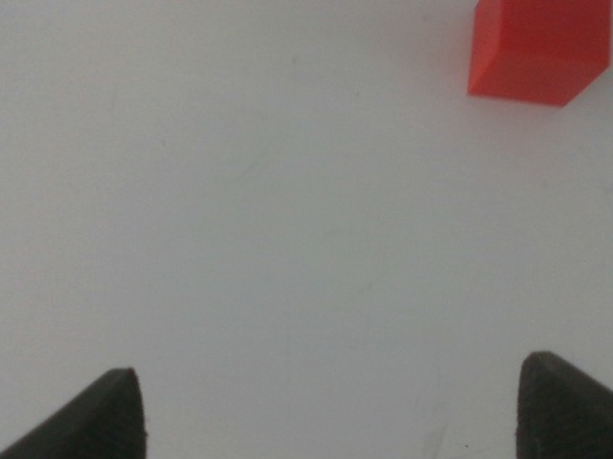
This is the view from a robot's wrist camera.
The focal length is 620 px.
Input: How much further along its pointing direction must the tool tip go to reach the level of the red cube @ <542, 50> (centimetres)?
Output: I'd say 17.7 centimetres.
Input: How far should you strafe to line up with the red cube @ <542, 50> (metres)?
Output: For the red cube @ <542, 50>: 0.092 metres right.
